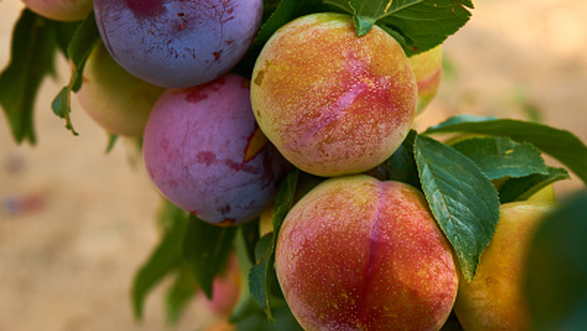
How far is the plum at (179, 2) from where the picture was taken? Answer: About 33.3 cm
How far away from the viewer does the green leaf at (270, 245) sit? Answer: About 34.2 cm
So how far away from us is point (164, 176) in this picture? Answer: About 35.6 cm
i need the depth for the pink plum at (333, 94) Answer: About 32.0 cm
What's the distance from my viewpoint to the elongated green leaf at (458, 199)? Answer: About 32.3 cm
